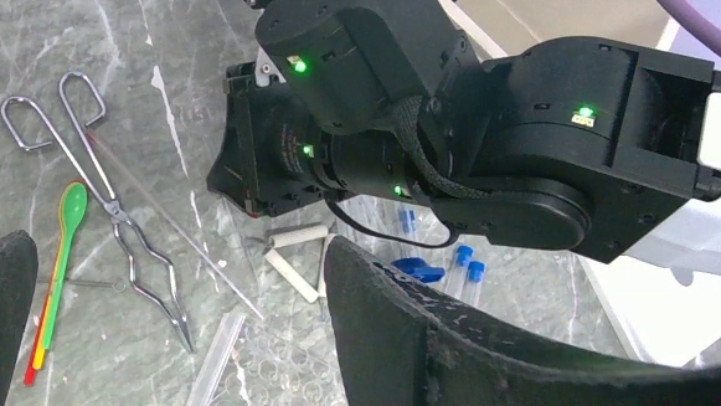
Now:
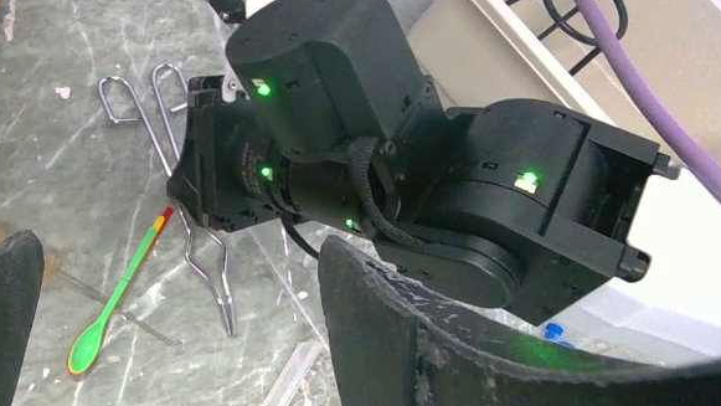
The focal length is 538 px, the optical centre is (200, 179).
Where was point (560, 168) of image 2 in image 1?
moved
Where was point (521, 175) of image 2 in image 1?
moved
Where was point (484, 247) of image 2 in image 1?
moved
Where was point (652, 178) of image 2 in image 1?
moved
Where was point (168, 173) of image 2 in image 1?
[60, 161]
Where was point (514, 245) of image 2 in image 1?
moved
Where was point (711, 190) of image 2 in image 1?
moved
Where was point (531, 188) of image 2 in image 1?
moved
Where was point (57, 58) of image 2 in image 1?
out of view
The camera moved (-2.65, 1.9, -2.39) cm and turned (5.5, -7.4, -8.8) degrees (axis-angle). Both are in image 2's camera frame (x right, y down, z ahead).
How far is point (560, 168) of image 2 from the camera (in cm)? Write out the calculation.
Match in image 1: it moved, so can't triangulate
Depth by eye ≈ 20.1 cm
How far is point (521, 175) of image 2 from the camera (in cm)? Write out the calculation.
Match in image 1: it moved, so can't triangulate
Depth by eye ≈ 20.3 cm
